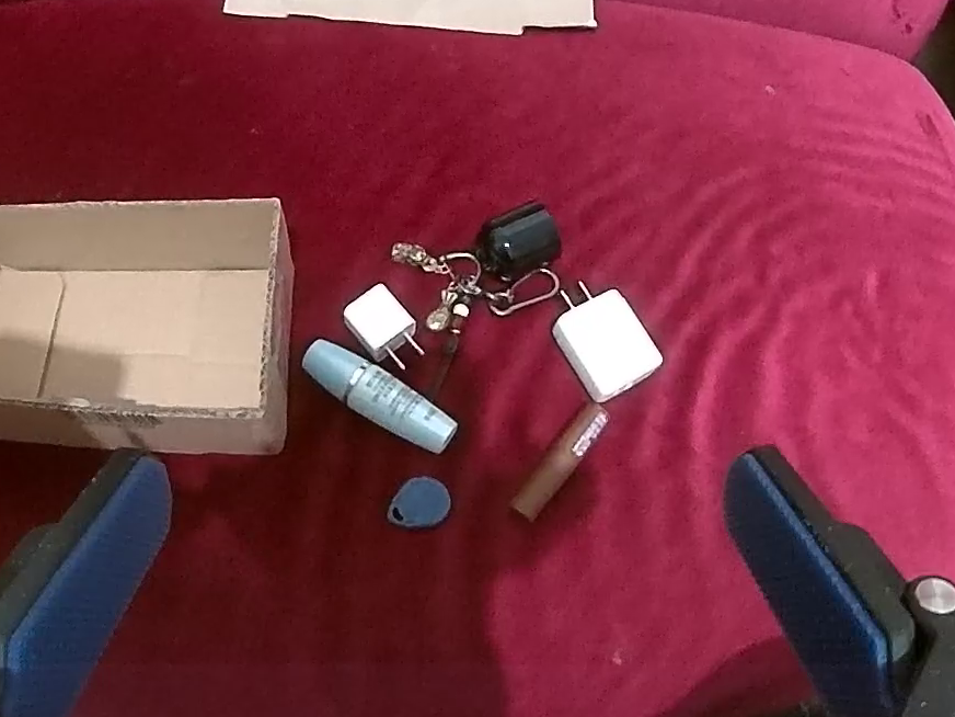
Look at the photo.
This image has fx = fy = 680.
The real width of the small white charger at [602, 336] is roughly 4.5cm.
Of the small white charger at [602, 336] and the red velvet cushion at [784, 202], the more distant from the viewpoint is the red velvet cushion.
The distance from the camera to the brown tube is 34.2cm.
